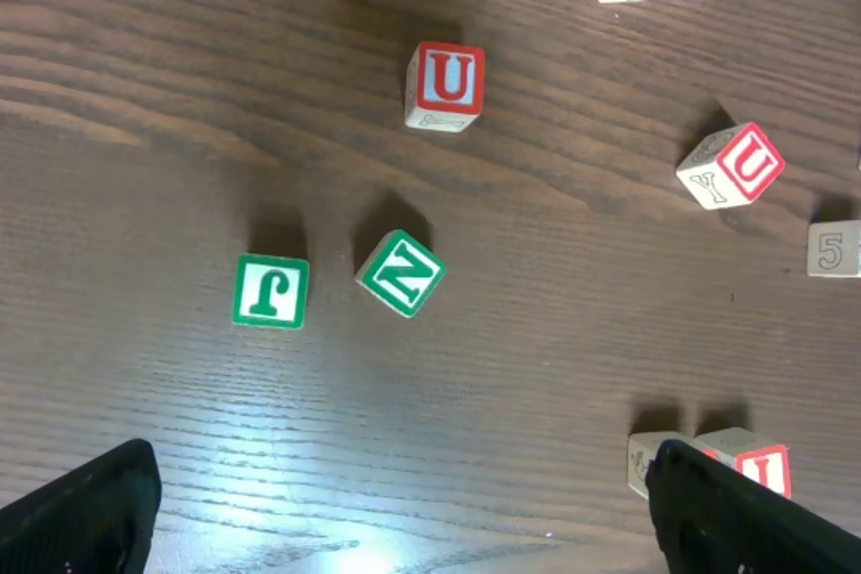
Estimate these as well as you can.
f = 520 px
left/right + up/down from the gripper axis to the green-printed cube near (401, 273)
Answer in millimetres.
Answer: Right: 1mm and down: 23mm.
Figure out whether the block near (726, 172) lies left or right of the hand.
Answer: Right.
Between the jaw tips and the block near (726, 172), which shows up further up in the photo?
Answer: The block near (726, 172).
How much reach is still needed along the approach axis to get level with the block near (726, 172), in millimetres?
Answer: 183mm.
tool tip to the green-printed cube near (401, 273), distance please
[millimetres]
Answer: 140mm.
